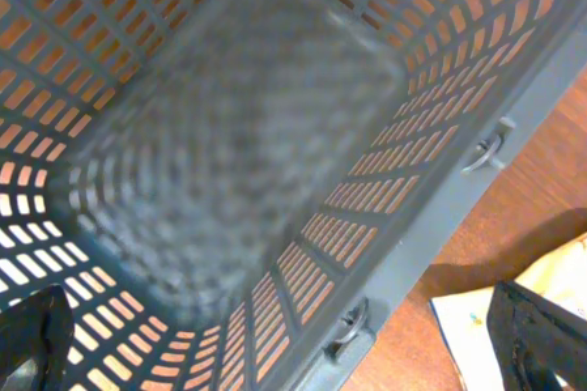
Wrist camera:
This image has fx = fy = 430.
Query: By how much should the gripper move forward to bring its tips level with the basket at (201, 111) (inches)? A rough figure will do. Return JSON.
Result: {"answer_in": 14}
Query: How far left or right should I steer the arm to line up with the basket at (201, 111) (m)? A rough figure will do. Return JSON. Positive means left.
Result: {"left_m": 0.09}
